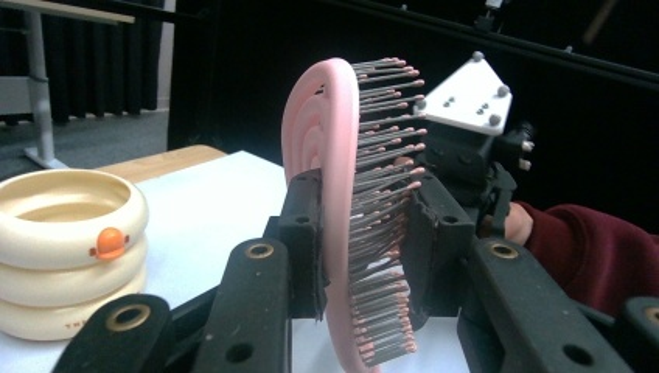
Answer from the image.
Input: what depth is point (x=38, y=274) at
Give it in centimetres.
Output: 21.6 centimetres.
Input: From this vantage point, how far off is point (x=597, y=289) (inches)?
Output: 12.1 inches.
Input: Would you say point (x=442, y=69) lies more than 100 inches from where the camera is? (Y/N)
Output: N.
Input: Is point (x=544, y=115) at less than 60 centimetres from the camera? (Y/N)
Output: N.
